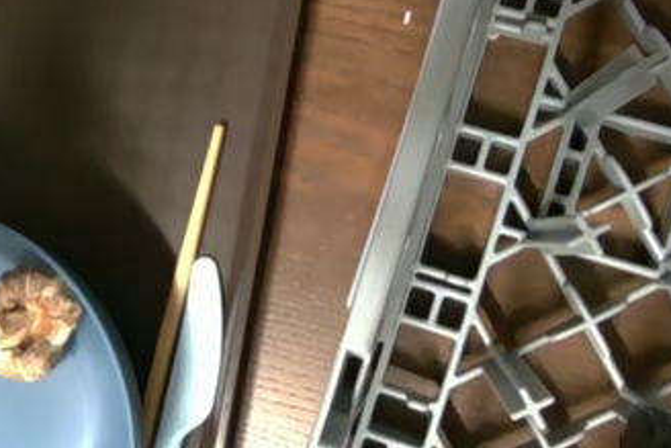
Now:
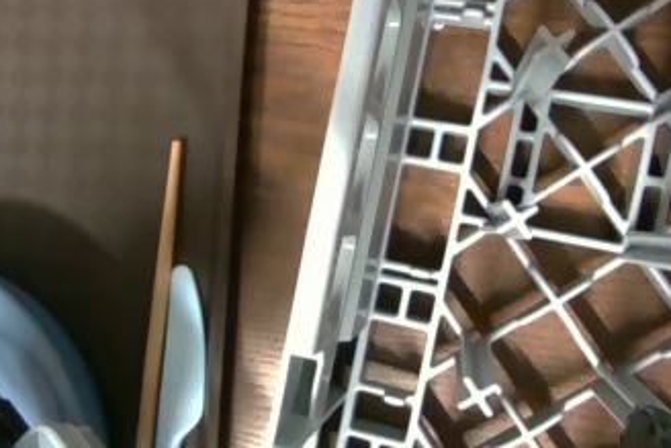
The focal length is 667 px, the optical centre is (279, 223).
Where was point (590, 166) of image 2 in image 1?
[636, 191]
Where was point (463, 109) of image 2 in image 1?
[513, 121]
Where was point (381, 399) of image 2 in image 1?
[404, 404]
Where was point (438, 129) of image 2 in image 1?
[487, 139]
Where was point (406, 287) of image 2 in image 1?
[438, 293]
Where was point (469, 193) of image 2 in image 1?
[511, 205]
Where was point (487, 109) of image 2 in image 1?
[538, 124]
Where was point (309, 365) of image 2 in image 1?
[353, 362]
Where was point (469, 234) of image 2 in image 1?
[507, 246]
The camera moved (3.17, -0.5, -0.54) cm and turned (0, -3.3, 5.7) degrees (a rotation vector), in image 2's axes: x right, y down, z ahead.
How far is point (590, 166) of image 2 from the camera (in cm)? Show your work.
Match in image 1: (636, 191)
Lens distortion: small
With the camera's turn undone = (636, 191) rotated by (0, 3.3, -5.7) degrees = (682, 152)
Disparity in x = 682 - 590 = 92 px
Pixels from centre = 682 - 279 = 403 px
Depth = (focal length × move right - pixels from centre × move ahead) / disparity = (667 × 3.17 - 403 × (-0.54)) / 92 = (2114.39 - (-217.62)) / 92 = 2332.01 / 92 = 25.3 cm
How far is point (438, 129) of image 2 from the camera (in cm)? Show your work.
Match in image 1: (487, 139)
Lens distortion: small
With the camera's turn undone = (487, 139) rotated by (0, 3.3, -5.7) degrees = (520, 115)
Disparity in x = 520 - 438 = 82 px
Pixels from centre = 520 - 279 = 241 px
Depth = (focal length × move right - pixels from centre × move ahead) / disparity = (667 × 3.17 - 241 × (-0.54)) / 82 = (2114.39 - (-130.14)) / 82 = 2244.53 / 82 = 27.4 cm
